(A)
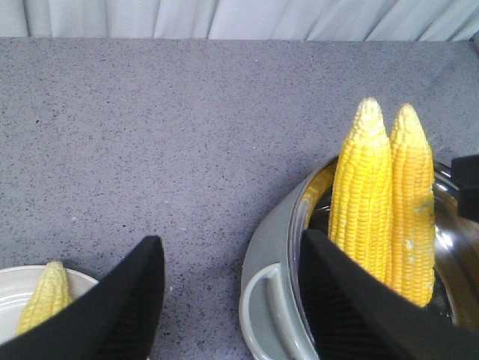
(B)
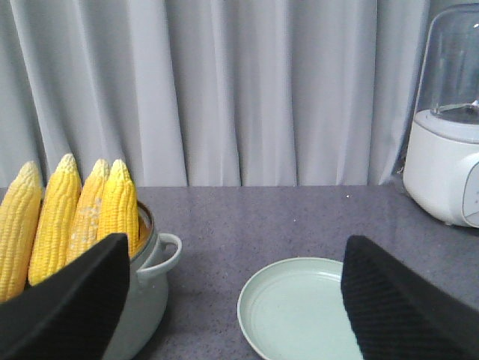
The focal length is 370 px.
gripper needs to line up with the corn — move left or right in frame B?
Left
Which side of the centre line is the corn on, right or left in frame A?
Right
